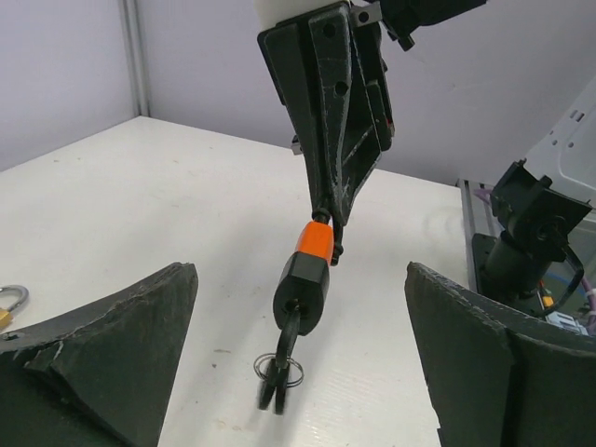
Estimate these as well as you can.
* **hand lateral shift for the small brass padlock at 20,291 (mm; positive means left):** +281
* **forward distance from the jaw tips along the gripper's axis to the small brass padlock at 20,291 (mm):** 98
